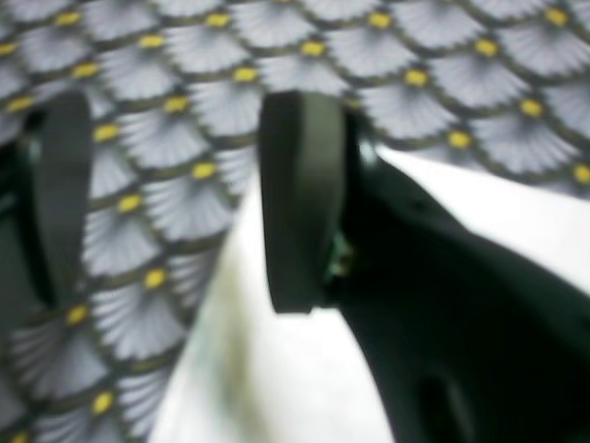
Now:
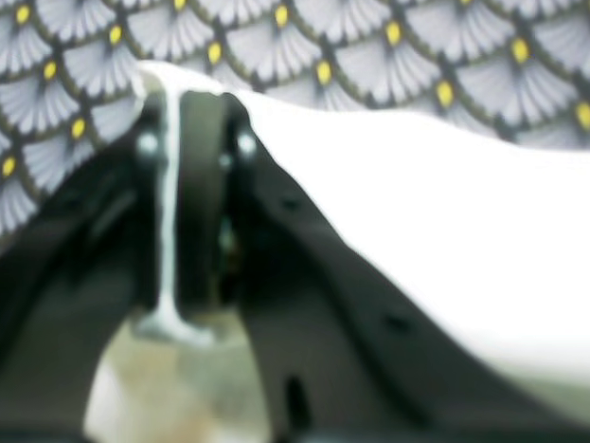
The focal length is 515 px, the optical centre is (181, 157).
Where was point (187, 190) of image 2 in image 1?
moved
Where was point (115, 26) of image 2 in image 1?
[108, 391]
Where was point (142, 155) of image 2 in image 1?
moved
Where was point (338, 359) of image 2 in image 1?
on the gripper
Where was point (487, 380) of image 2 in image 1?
on the gripper
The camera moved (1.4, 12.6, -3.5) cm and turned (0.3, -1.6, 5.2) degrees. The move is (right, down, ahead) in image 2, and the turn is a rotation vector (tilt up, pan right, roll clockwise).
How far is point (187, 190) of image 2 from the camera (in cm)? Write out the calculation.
In image 1: it moved, so can't triangulate
Depth ≈ 10.4 cm
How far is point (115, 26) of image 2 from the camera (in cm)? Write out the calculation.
In image 1: (108, 391)
Lens distortion: small
With the camera's turn undone = (108, 391) rotated by (-0.3, 1.6, -5.2) degrees = (144, 399)
Shift in y = 399 - 26 = 373 px
Pixels from centre = 399 - 157 = 242 px
Depth = (focal length × move down - pixels from centre × move ahead) / shift = (515 × 12.6 - 242 × (-3.5)) / 373 = (6489 - (-847)) / 373 = 7336 / 373 = 19.7 cm
